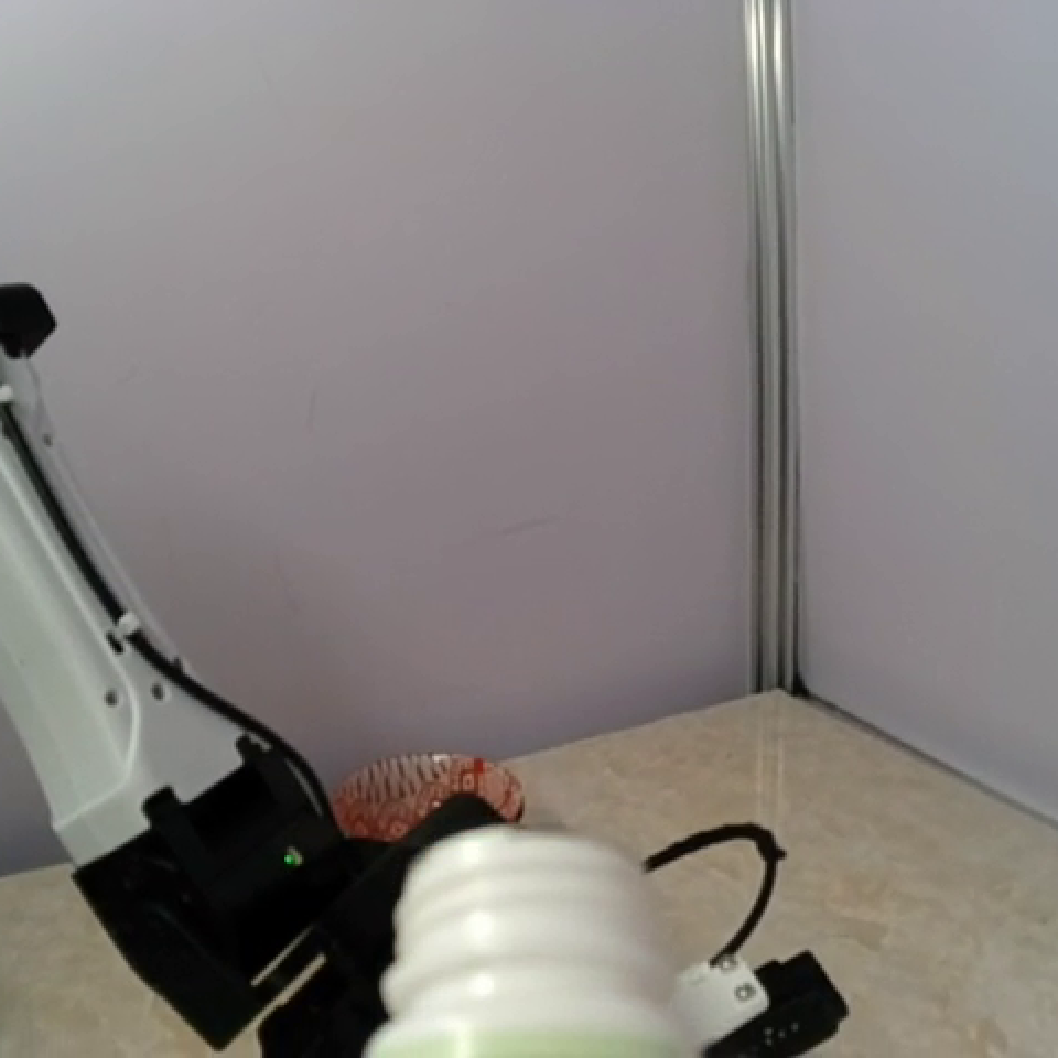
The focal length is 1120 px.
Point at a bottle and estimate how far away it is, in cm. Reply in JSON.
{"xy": [527, 946], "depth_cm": 8.4}
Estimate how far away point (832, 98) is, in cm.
87.3
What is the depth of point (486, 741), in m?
0.944
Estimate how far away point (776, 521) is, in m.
1.008
